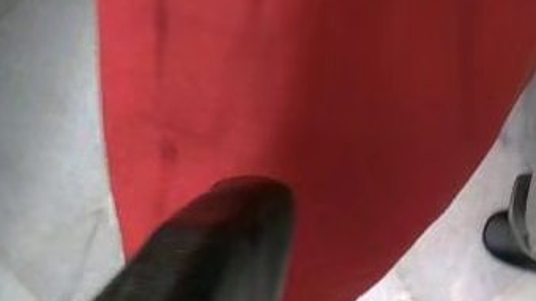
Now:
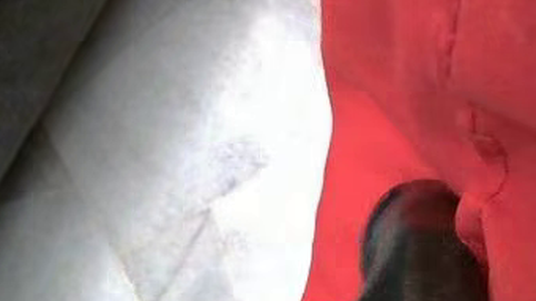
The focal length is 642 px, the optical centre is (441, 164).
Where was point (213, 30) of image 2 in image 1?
[64, 24]
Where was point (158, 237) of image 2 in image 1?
[51, 245]
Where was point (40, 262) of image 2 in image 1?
out of view
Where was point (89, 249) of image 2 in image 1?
out of view
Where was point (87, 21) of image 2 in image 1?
out of view
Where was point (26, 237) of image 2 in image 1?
out of view
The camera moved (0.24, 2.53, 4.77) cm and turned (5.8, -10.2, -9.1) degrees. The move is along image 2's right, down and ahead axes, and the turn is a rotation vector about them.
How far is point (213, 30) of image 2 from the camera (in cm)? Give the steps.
Match in image 1: (64, 24)
Lens distortion: small
Without the rotation = (64, 24) rotated by (-5.8, 10.2, 9.1) degrees = (228, 55)
Disparity in y = 55 - 30 = 25 px
Pixels from centre = 55 - 164 = -109 px
Depth = (focal length * move down - pixels from centre * move ahead) / disparity = (642 * 2.53 - (-109) * 4.77) / 25 = (1624.26 - (-519.93)) / 25 = 2144.19 / 25 = 85.8 cm
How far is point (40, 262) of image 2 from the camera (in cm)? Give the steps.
Match in image 1: out of view, so can't triangulate
Depth ≈ 86.8 cm
